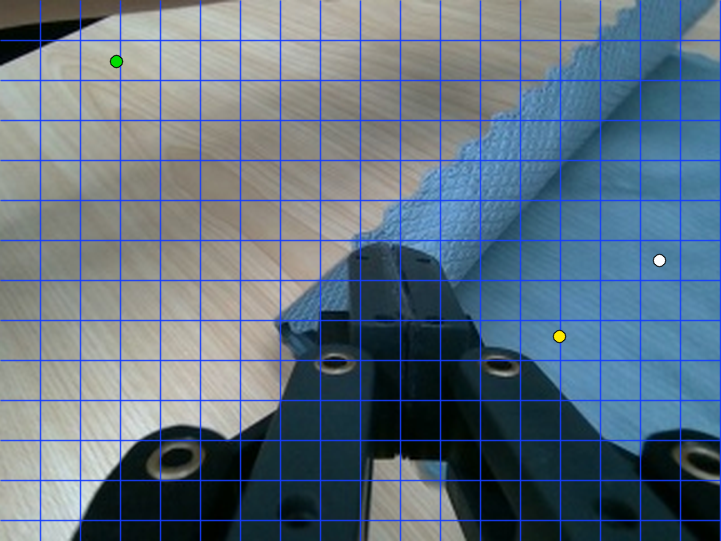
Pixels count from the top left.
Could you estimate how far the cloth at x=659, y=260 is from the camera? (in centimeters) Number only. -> 16.8
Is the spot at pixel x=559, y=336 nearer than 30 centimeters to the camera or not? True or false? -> true
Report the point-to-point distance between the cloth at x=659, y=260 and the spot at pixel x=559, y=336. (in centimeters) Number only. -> 4.8
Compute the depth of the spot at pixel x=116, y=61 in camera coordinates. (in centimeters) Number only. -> 31.3
